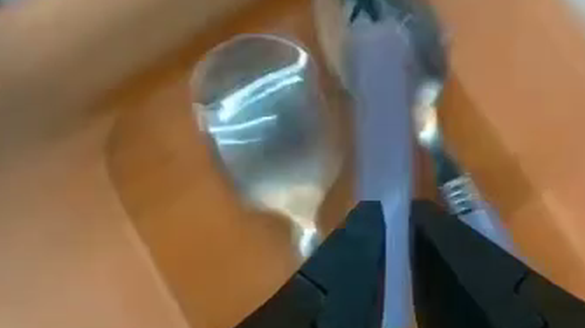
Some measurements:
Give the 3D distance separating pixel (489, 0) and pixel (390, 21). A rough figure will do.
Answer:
~5 cm
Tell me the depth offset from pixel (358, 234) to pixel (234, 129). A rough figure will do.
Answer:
~7 cm
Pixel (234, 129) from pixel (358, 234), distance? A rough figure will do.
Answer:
~8 cm
